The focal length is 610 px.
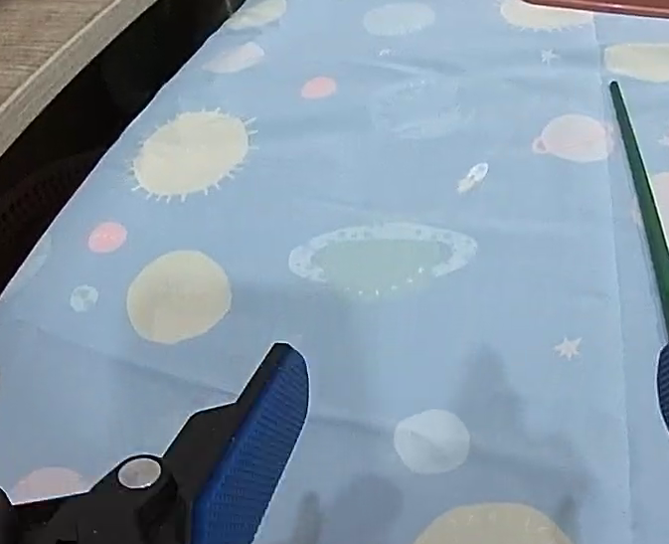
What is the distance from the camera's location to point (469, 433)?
0.197 metres

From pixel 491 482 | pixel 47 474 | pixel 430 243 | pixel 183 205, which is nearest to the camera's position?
pixel 491 482

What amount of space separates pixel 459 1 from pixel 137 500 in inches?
14.87

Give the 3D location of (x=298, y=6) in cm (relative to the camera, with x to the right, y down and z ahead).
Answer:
(-3.1, -18.0, 39.5)

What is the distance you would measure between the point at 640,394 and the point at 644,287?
0.156 ft

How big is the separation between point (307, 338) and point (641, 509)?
5.23 inches

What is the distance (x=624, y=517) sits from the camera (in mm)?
167

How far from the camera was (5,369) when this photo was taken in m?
0.243

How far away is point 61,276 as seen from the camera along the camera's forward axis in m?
0.271

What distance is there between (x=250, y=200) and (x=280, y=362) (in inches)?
6.95

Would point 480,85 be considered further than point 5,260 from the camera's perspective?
No

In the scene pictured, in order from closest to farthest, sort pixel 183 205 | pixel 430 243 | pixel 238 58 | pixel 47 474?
pixel 47 474, pixel 430 243, pixel 183 205, pixel 238 58

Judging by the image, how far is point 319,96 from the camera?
0.324 metres

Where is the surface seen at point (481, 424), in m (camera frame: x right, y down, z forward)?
(0.047, 0.052, 0.198)

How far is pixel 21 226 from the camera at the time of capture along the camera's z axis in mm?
601

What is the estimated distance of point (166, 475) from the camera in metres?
0.084

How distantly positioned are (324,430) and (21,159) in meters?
0.577

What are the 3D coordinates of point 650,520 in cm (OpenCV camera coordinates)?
(9.4, 8.3, 16.4)

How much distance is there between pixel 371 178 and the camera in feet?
0.916

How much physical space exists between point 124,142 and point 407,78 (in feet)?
0.539

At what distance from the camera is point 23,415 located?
0.227 m

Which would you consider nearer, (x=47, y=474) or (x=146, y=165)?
(x=47, y=474)

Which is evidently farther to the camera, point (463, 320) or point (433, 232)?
point (433, 232)
